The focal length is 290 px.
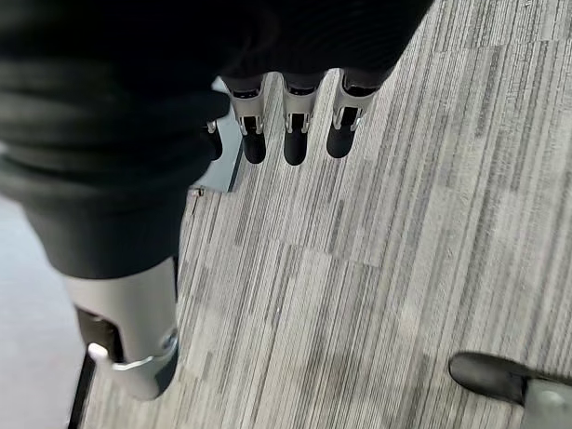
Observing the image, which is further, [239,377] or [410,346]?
[239,377]

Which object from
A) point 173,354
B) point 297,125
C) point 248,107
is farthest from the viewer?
point 297,125

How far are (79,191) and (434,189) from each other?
24.29 inches

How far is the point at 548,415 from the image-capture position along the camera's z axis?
1.451 feet

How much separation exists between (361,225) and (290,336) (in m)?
0.312

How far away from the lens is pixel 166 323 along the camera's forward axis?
0.088 metres

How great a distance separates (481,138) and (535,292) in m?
0.274

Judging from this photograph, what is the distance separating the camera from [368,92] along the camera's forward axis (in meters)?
0.132

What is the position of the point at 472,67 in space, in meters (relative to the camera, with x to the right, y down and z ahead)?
(0.346, -0.272, 0.584)

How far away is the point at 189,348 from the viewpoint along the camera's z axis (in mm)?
862

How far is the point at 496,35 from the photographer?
0.575 metres

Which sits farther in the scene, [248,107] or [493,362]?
[493,362]

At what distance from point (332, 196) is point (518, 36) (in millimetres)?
429

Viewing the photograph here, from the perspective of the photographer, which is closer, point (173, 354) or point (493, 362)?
point (173, 354)

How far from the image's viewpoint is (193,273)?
89.5 centimetres

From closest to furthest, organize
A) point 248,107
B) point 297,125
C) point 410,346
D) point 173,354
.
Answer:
point 173,354, point 248,107, point 297,125, point 410,346

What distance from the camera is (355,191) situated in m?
0.659

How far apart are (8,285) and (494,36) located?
136.4 centimetres

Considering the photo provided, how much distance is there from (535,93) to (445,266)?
1.069ft

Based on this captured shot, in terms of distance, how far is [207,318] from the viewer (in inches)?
33.12

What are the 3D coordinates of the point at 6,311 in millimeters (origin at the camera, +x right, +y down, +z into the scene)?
(-861, 297, 836)

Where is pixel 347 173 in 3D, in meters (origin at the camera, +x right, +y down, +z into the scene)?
(0.137, -0.091, 0.676)

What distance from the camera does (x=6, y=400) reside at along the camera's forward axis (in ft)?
2.824
